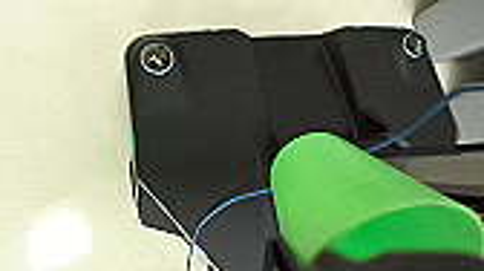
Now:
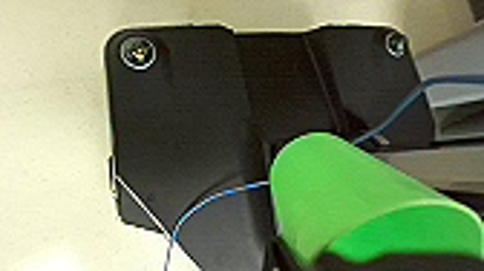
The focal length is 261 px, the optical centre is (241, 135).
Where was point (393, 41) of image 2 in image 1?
[410, 42]
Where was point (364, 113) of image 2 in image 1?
[382, 116]
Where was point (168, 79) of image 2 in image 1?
[186, 84]
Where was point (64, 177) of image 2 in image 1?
[84, 179]
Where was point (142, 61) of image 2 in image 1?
[161, 67]
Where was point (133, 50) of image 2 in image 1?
[153, 56]
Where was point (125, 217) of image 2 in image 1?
[145, 220]
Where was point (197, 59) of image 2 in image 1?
[214, 64]
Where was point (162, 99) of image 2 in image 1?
[181, 104]
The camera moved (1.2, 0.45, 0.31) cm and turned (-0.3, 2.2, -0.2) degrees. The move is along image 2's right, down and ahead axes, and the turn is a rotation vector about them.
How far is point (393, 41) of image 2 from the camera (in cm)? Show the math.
Match in image 1: (410, 42)
Lens distortion: small
Corrected for the turn = (410, 42) rotated by (0.3, -2.2, 0.2) degrees = (397, 43)
Disparity in x = 397 - 393 = 4 px, too small to triangulate
Depth by eye ≈ 57.4 cm
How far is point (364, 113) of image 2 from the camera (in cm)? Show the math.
Match in image 1: (382, 116)
Lens distortion: small
Corrected for the turn = (382, 116) rotated by (0.3, -2.2, 0.2) degrees = (369, 115)
Disparity in x = 369 - 364 = 5 px, too small to triangulate
Depth by eye ≈ 52.3 cm
